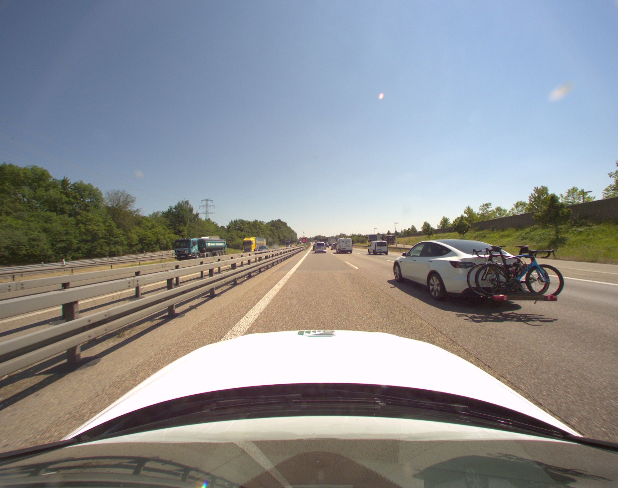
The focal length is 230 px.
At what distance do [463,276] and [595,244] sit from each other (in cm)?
2755

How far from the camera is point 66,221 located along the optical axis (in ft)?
124

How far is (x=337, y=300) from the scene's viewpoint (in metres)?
6.25

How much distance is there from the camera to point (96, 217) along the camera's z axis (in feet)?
137

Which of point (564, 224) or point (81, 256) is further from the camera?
point (81, 256)

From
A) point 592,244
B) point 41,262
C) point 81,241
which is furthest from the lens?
point 81,241

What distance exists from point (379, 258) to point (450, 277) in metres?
17.6

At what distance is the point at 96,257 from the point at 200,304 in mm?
51936

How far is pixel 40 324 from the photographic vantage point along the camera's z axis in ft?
16.1

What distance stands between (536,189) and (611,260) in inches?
983

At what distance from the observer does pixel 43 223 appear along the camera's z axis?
3391cm

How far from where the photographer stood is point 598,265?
13860 mm

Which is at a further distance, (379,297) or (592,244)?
(592,244)

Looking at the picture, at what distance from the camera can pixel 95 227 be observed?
4070 cm

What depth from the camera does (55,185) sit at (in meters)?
38.4

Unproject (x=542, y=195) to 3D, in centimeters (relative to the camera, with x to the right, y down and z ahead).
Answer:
(3397, -681, 3426)

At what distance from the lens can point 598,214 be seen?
952 inches

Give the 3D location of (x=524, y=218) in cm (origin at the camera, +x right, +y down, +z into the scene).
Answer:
(3194, -356, 3503)

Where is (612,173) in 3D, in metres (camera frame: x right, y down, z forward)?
(35.64, -8.13, 27.51)

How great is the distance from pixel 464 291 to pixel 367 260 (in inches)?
592

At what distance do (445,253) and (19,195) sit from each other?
57.0 metres

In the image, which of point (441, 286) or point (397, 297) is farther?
point (397, 297)

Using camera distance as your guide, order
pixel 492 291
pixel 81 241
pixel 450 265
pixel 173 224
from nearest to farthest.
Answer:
pixel 492 291 < pixel 450 265 < pixel 81 241 < pixel 173 224
